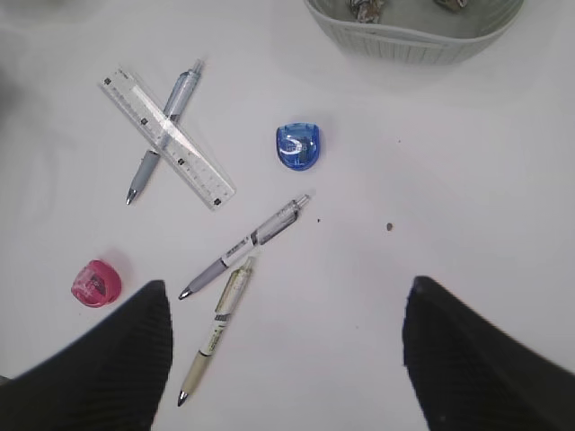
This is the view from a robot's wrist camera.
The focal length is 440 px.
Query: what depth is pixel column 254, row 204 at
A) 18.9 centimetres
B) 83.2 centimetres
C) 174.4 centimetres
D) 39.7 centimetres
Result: D
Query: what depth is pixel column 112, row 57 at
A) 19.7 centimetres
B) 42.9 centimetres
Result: B
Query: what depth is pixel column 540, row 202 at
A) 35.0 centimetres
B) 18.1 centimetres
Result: A
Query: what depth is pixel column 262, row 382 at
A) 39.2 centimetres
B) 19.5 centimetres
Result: A
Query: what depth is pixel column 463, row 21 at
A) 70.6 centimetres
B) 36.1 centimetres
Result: B
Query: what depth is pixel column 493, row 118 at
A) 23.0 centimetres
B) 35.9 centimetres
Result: B
